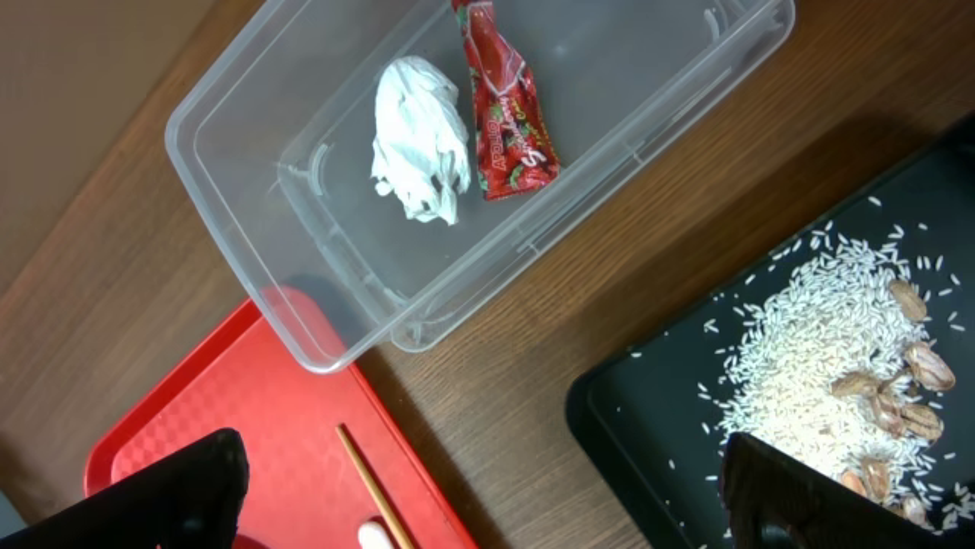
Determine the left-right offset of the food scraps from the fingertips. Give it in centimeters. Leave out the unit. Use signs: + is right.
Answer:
+19.1
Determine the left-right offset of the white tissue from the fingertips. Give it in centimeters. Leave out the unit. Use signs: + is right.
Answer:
-4.2
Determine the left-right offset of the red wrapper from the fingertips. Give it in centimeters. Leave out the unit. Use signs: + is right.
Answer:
+1.1
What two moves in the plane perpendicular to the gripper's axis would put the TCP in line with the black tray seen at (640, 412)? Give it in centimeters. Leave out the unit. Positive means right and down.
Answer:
+9.6, +13.4
